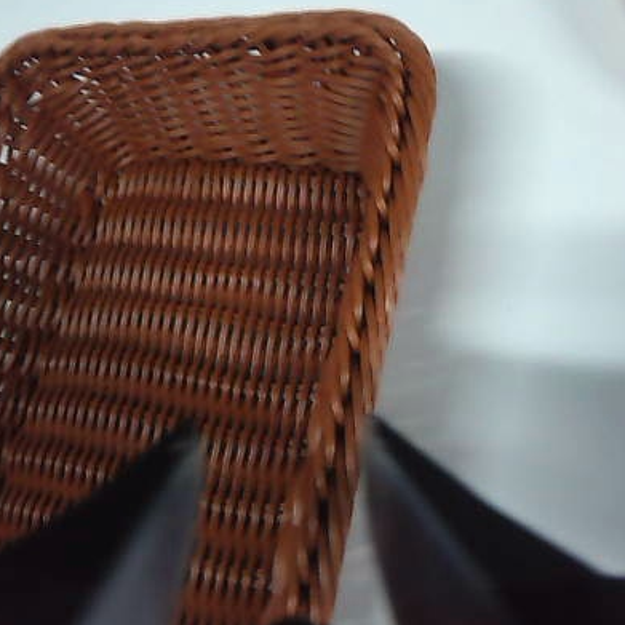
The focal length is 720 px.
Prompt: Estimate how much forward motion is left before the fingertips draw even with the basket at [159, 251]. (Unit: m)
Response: About 0.183 m.

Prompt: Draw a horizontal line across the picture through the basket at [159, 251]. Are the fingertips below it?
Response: Yes.

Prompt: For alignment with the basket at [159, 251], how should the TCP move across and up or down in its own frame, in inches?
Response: 2.1 in to the left and 0.9 in down.

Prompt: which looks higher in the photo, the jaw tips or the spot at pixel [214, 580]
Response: The jaw tips.

